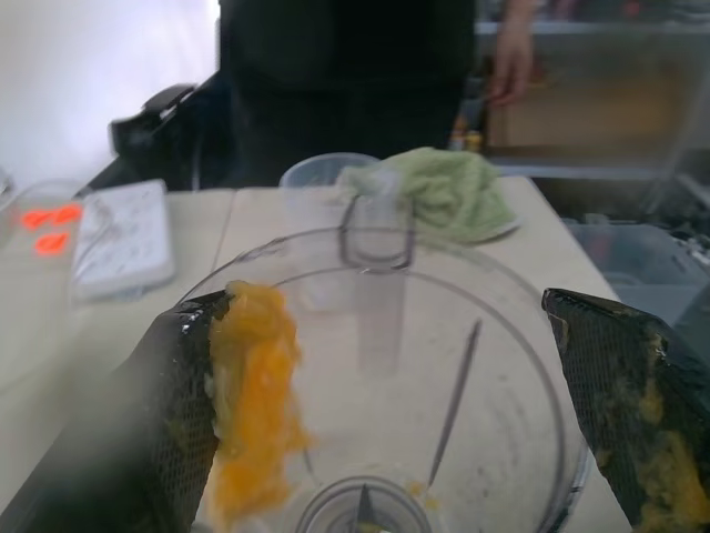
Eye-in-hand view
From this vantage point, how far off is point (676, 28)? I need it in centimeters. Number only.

104.4

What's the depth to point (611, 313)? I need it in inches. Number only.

3.0

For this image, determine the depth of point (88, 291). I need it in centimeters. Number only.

38.4

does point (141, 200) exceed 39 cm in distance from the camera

yes

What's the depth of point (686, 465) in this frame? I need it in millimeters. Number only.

58

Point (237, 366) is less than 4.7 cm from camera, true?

no

